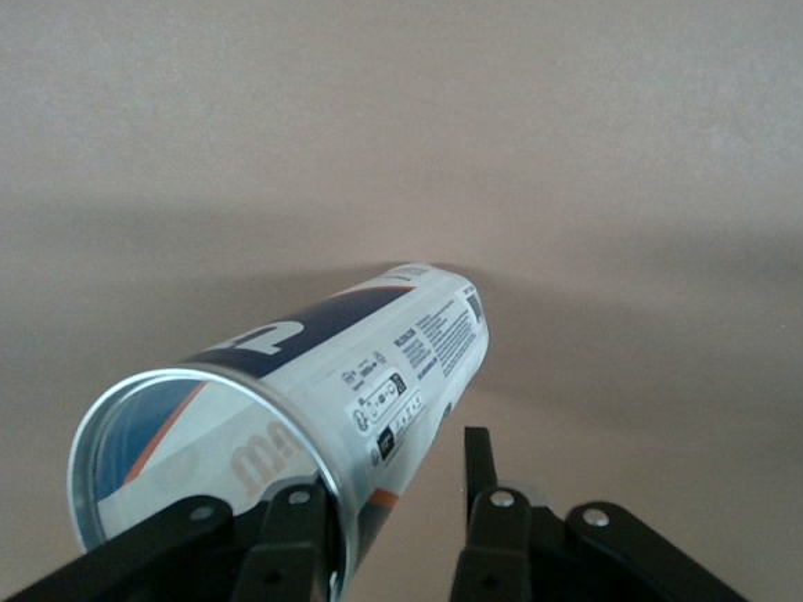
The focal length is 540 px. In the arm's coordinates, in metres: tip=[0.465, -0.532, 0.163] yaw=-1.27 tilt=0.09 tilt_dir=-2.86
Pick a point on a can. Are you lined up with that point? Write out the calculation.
Can: at (339, 390)
Spot straight below the gripper: (431, 328)
Gap right in the image ≈ -0.014 m
Gap up in the image ≈ 0.041 m, after correcting for the viewing angle (in raw pixels, the point is below the landing spot)
Image right, in the arm's axes = (cos(yaw), sin(yaw)) = (cos(-1.27), sin(-1.27)) = (0.296, -0.955)
Image up, in the arm's axes = (-sin(yaw), cos(yaw)) = (0.955, 0.296)
Move = gap right · image right + gap up · image up = -0.014 · (0.296, -0.955) + 0.041 · (0.955, 0.296) = (0.035, 0.026) m
New position = tip + move = (0.465, -0.532) + (0.035, 0.026) = (0.500, -0.506) m
Length of the move = √(0.035² + 0.026²) = 0.044 m
Lined up (within 0.02 m)? 0.044 ≥ 0.02, so no
